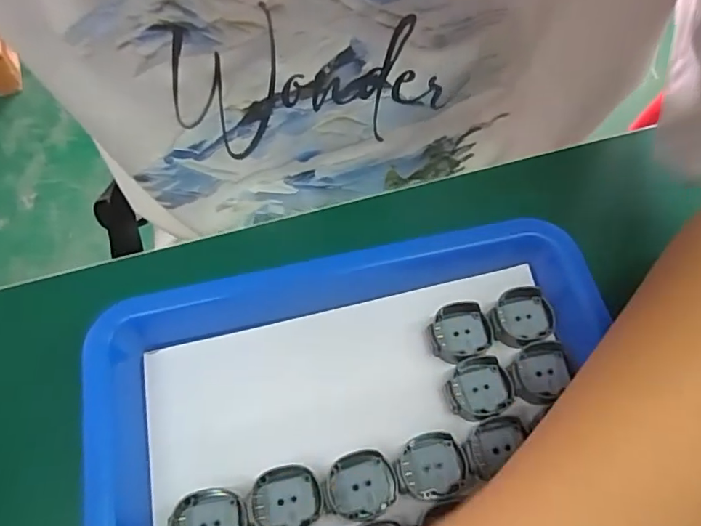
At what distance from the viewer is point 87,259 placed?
1.126 metres

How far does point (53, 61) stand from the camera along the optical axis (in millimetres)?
224

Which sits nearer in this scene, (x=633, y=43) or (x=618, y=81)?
(x=633, y=43)

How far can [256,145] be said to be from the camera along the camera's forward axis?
0.276 metres

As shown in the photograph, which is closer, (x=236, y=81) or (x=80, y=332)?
(x=236, y=81)

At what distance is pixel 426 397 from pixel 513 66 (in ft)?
0.545

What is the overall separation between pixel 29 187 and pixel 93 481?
1.213 metres

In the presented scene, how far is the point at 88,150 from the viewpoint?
1.252 metres

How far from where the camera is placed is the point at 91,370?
21.4 cm

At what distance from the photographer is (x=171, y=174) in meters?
0.267

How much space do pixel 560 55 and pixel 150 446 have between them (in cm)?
25.6

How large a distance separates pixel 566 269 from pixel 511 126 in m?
0.099

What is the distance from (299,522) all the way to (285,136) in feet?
0.597

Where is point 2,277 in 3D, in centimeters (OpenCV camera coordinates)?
(-71.0, 3.0, 108.9)

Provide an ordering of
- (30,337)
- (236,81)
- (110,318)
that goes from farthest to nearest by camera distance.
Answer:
1. (30,337)
2. (236,81)
3. (110,318)

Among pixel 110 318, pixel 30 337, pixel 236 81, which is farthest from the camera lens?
pixel 30 337

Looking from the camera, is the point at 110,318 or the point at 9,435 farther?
the point at 9,435

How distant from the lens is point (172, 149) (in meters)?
0.265

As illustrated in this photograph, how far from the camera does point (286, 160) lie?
28.5cm

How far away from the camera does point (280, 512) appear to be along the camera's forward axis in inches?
7.91

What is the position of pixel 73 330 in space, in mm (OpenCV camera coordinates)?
(-150, 37, 287)

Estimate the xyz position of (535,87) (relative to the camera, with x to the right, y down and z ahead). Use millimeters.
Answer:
(95, -90, 269)

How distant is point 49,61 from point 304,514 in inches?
8.31
